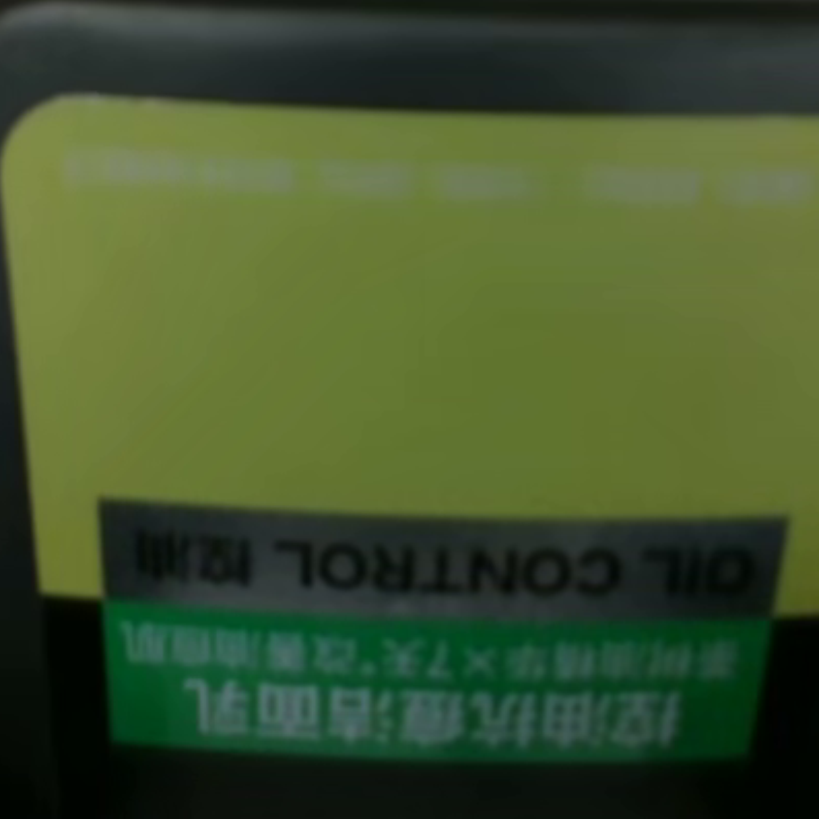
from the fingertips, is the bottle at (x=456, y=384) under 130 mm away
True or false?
True
